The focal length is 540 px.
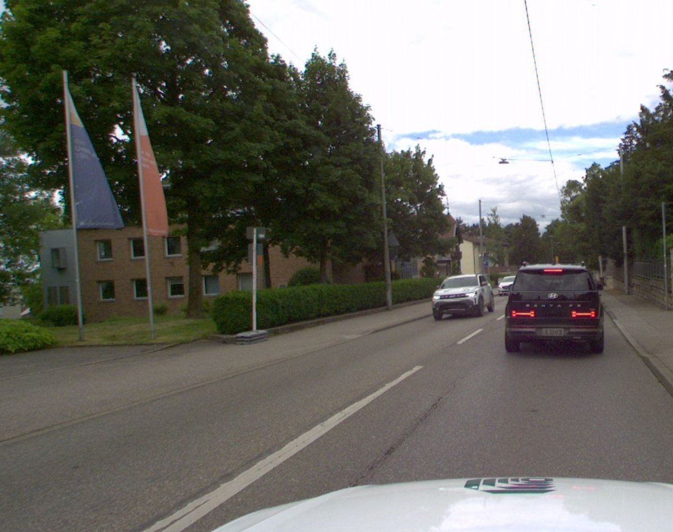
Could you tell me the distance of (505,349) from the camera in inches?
392

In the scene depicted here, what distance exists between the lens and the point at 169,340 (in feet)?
54.4

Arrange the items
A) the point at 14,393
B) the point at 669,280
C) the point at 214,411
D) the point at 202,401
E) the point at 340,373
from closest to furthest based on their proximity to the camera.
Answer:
the point at 214,411, the point at 202,401, the point at 340,373, the point at 14,393, the point at 669,280

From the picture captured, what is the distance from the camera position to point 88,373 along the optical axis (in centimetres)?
1262

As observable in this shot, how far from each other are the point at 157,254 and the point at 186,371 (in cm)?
3517

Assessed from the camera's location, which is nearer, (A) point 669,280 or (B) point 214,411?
(B) point 214,411

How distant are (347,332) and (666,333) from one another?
370 inches

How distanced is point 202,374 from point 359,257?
2740cm

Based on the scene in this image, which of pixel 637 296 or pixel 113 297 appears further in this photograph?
pixel 113 297

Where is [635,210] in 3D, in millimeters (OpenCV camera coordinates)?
(11399, -2167, 18774)

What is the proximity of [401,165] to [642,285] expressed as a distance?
65.2 ft

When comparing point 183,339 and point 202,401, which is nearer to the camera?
point 202,401

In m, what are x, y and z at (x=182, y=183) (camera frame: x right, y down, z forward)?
(-5.02, -2.87, 21.70)

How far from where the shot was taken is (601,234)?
32.3 metres

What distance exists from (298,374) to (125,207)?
47.1ft

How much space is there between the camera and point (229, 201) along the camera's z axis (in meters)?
30.1

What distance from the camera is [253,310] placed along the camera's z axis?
16337mm

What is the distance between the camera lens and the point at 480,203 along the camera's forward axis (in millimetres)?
52534

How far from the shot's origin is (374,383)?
25.9ft

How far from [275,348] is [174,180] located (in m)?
14.3

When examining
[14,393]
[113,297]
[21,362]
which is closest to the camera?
[14,393]

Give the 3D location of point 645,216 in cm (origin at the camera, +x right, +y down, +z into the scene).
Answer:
(1101, -181, 1743)

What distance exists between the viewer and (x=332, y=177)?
2272 centimetres
